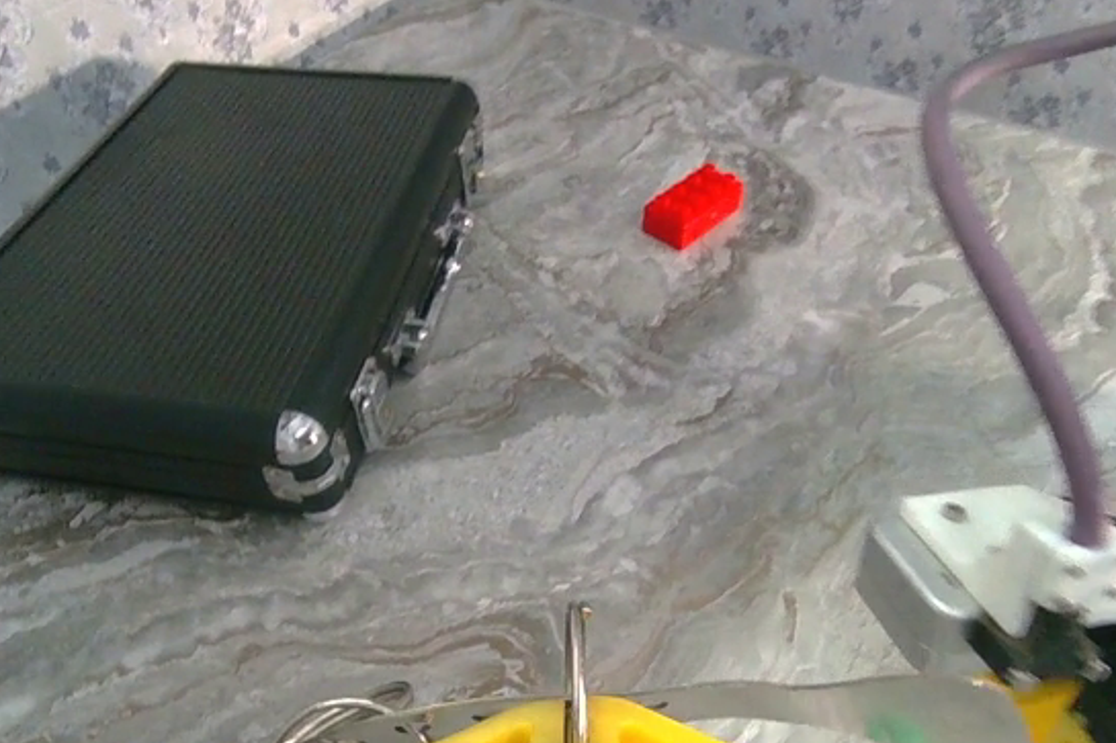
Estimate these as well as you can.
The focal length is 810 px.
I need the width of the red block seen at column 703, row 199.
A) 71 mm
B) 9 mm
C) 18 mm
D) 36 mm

D

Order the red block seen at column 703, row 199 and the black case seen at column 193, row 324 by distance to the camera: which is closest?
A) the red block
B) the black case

B

